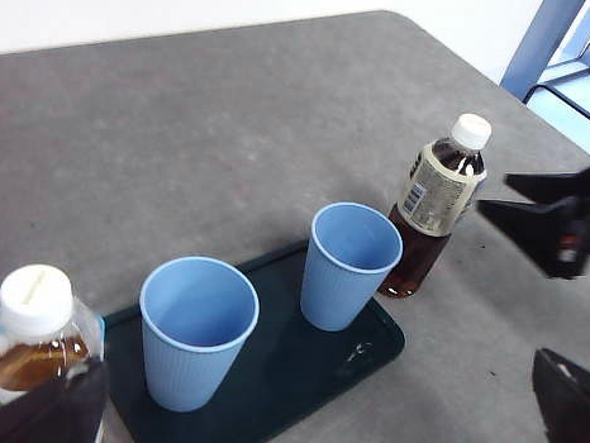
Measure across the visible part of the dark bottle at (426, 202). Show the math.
Physical size ≈ 5.7 cm
Edge pixels: (404, 190), (457, 219)
Apparent size = √((457 − 404)² + (219 − 190)²) = 60 px
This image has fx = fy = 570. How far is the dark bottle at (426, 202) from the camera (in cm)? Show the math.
Depth = focal length × physical size ÷ apparent size = 570 × 5.7 ÷ 60 = 54.1 cm
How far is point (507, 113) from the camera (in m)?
1.005
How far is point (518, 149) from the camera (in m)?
0.928
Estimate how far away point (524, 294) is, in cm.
68.9
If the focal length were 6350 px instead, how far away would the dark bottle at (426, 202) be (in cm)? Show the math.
Depth = focal length × physical size ÷ apparent size = 6350 × 5.7 ÷ 60 = 603.2 cm
